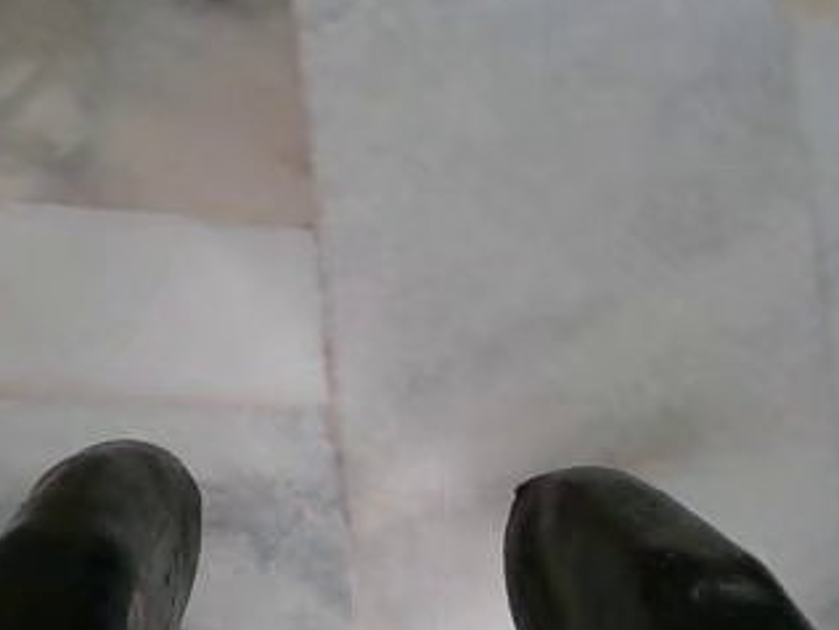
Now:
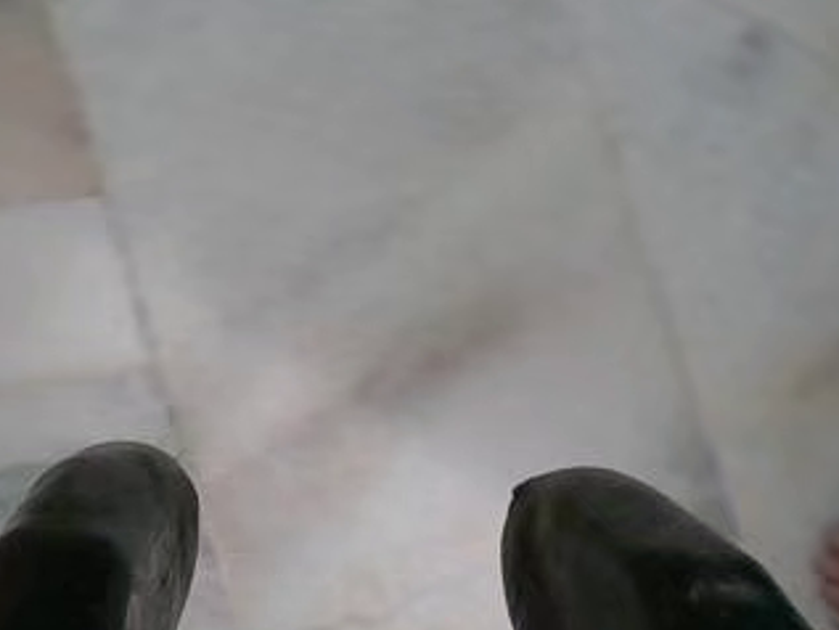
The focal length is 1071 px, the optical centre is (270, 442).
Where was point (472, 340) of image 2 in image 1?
[651, 449]
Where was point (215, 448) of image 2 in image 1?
[376, 502]
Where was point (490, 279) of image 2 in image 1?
[681, 392]
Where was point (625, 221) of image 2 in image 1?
[827, 361]
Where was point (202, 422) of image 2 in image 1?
[368, 473]
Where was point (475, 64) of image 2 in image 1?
[707, 174]
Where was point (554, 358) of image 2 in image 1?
[729, 485]
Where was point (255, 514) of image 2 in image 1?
[400, 577]
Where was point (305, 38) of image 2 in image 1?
[544, 115]
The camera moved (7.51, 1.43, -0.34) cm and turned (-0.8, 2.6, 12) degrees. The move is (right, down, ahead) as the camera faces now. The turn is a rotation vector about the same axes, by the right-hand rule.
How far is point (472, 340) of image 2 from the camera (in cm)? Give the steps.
Match in image 1: (651, 449)
Lens distortion: small
Corrected for the turn = (651, 449) rotated by (0.8, -2.6, -12) degrees = (589, 361)
Shift in x = 589 - 472 = 117 px
Pixels from centre = 589 - 270 = 319 px
Depth = (focal length * move right - pixels from centre * move ahead) / shift = (1071 * 7.51 - 319 * (-0.34)) / 117 = (8043.21 - (-108.46)) / 117 = 8151.67 / 117 = 69.7 cm
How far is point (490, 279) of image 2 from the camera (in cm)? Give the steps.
Match in image 1: (681, 392)
Lens distortion: small
Corrected for the turn = (681, 392) rotated by (0.8, -2.6, -12) degrees = (606, 300)
Shift in x = 606 - 490 = 116 px
Pixels from centre = 606 - 270 = 336 px
Depth = (focal length * move right - pixels from centre * move ahead) / shift = (1071 * 7.51 - 336 * (-0.34)) / 116 = (8043.21 - (-114.24)) / 116 = 8157.45 / 116 = 70.3 cm
